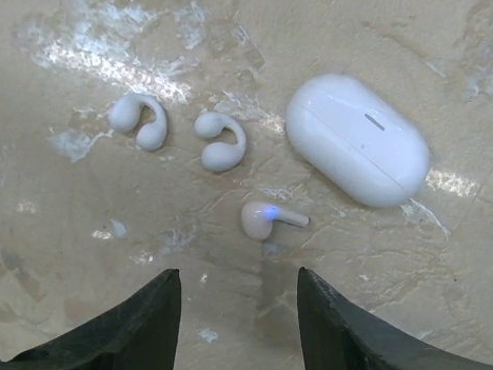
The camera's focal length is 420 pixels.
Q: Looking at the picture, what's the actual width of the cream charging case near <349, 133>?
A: Just about 1.5 inches.
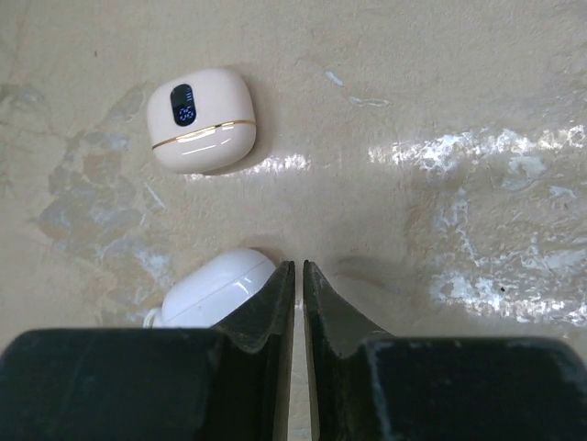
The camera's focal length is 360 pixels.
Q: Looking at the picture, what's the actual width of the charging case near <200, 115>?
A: Just about 2.0 inches.
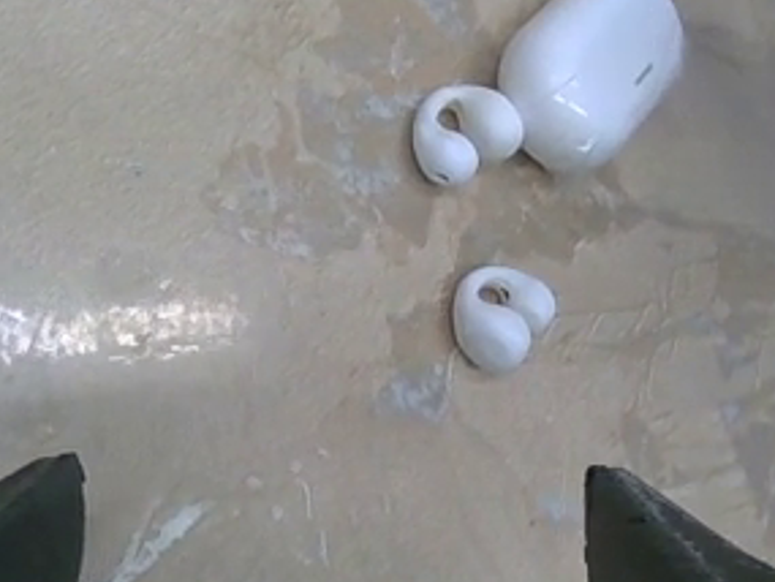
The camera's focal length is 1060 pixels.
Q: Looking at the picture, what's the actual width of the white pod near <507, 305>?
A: Just about 0.8 inches.
